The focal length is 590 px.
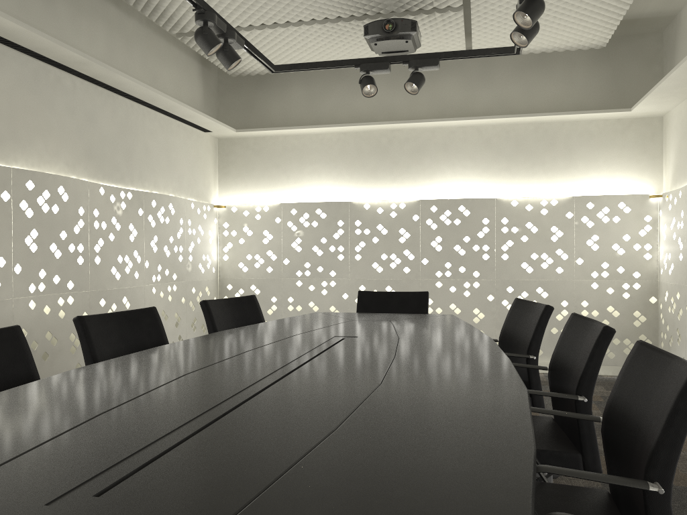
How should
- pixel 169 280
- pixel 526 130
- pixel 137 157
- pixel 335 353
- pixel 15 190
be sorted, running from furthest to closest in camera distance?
pixel 526 130 > pixel 169 280 > pixel 137 157 > pixel 15 190 > pixel 335 353

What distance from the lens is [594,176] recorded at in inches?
185

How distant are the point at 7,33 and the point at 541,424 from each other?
9.51 feet

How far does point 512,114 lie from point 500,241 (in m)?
1.05

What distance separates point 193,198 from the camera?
4.95 metres

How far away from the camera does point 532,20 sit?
235 centimetres

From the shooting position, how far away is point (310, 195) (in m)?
5.23

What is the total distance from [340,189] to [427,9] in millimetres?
1831

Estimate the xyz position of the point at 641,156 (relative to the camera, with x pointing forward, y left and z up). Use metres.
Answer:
(4.63, -2.32, 0.79)

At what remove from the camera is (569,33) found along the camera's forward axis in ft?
13.5

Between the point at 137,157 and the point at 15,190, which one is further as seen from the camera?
the point at 137,157

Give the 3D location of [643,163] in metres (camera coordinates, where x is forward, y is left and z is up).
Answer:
(4.63, -2.33, 0.73)

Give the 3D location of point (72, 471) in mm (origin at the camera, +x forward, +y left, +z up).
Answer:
(883, 403, -317)

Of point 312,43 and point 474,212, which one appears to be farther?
point 474,212

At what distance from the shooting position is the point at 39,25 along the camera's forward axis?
3.22 metres

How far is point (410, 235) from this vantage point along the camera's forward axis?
4891 mm

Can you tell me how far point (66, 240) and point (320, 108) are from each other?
2.59m

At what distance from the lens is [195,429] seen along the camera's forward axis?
1094 millimetres

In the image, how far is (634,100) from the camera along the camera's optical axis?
4.64 meters

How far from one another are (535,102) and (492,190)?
2.54ft

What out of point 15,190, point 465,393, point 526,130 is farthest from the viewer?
point 526,130

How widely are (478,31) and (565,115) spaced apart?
1.02m

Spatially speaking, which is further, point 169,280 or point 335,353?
point 169,280
